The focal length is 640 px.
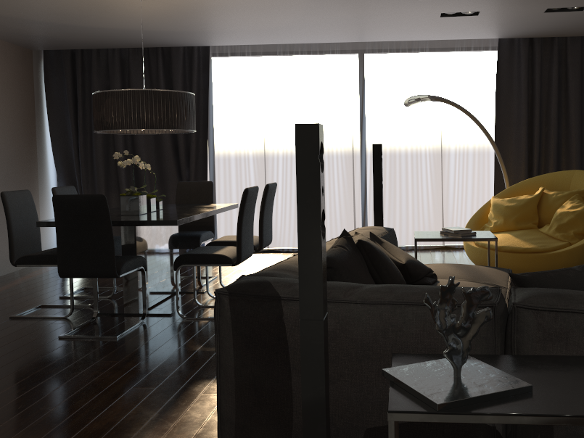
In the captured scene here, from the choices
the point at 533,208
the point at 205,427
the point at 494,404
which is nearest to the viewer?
the point at 494,404

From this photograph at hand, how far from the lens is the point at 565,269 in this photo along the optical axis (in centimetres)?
232

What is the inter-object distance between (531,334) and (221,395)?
3.79 ft

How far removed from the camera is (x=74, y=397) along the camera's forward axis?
10.9 feet

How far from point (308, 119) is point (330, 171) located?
0.70m

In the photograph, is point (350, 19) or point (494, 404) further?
point (350, 19)

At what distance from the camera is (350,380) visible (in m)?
2.23

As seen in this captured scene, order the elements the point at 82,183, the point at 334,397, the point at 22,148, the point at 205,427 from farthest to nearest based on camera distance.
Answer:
the point at 82,183 → the point at 22,148 → the point at 205,427 → the point at 334,397

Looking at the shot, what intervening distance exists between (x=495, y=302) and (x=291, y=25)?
4.79m

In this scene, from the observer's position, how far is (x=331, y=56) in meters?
7.72

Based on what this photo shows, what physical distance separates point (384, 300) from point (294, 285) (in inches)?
14.4

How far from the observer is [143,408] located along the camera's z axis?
10.3 feet

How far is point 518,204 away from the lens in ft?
19.4

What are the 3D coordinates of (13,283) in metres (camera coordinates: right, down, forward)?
(-2.74, 0.63, 6.55)

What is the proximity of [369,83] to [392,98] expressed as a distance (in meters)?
0.33

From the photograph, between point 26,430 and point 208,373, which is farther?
point 208,373

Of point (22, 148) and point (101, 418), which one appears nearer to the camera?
point (101, 418)

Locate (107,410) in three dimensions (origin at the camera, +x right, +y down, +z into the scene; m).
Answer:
(-0.87, 0.90, 3.13)

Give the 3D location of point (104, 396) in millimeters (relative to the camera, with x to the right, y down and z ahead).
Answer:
(-932, 885, 3312)

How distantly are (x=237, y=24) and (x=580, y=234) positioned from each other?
3.74 metres

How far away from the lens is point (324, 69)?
777cm

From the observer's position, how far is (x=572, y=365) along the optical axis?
179cm

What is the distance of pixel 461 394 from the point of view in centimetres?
156
